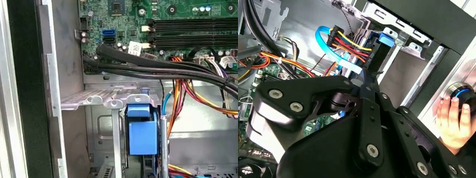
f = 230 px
Estimate depth: the metal drive cage at (101, 99). In mm, please. Just the number. 171
Less than 80 millimetres between the lens and the blue-railed silver disk at (143, 137)? Answer yes or no. No.
how far away is the spot at (59, 75) from the camera in this shot
In mm, please. Just the number. 242
Which is closer: the spot at (169, 44), the spot at (170, 74)? spot at (170, 74)
